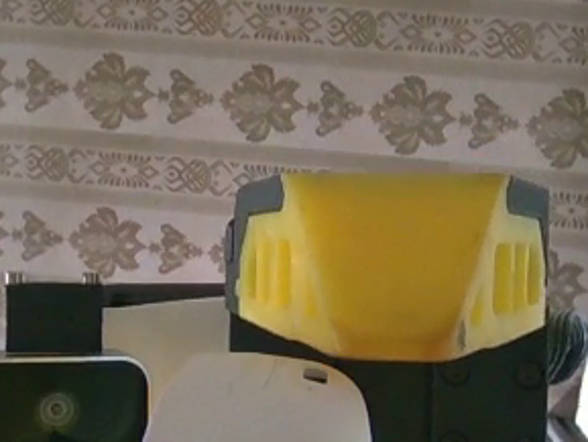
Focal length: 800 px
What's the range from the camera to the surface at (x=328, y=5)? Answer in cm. 71.2 centimetres
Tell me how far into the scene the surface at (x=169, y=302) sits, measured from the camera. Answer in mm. 194 millimetres
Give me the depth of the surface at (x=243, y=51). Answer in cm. 72.0 centimetres
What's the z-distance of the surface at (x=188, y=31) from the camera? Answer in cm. 71.8 centimetres
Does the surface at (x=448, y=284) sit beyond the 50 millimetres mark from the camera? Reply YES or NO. YES
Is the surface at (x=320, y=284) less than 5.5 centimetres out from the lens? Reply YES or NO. NO
